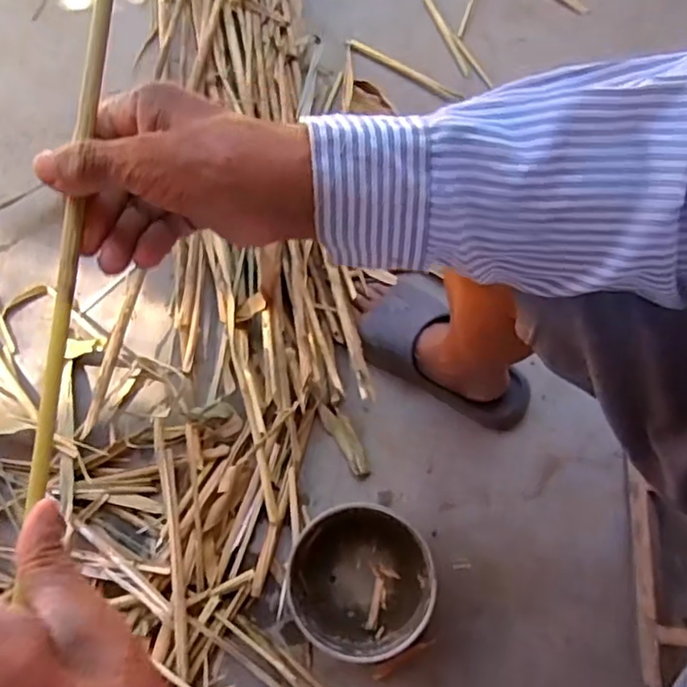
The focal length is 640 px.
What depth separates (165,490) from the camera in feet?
2.518

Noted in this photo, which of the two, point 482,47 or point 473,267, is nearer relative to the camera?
point 473,267

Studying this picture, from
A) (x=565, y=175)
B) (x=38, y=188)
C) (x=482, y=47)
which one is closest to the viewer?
(x=565, y=175)

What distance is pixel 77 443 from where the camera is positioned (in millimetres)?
743

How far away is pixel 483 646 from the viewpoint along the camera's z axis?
753 millimetres

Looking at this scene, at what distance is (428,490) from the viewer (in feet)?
2.635

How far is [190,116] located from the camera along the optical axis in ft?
0.993

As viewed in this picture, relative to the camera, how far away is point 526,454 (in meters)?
0.802

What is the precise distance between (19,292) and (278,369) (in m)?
0.382

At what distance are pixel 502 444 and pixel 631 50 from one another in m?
0.758

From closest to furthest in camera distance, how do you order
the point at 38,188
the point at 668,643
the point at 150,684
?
the point at 150,684 < the point at 668,643 < the point at 38,188

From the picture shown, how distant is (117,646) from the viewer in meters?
0.267

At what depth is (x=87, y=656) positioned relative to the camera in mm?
259

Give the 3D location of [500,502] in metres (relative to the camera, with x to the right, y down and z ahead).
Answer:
(0.194, 0.197, 0.794)

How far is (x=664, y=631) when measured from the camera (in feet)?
2.360

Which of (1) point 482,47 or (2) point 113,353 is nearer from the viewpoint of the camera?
(2) point 113,353

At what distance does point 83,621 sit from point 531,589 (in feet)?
2.046

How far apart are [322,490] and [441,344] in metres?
0.239

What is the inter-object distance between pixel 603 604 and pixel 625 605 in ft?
0.080

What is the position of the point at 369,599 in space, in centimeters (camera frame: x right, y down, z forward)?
(3.0, 30.0, 74.6)

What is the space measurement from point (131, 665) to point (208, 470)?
0.526 meters

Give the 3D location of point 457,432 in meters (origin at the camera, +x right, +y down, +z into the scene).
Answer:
(0.145, 0.114, 0.816)
